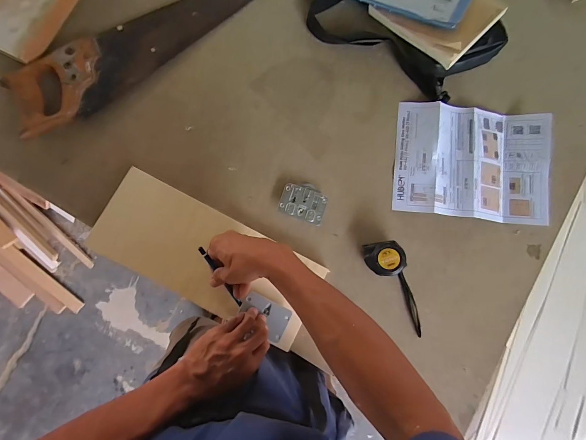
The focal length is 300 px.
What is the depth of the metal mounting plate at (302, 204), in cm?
52.7
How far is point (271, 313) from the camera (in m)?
0.475
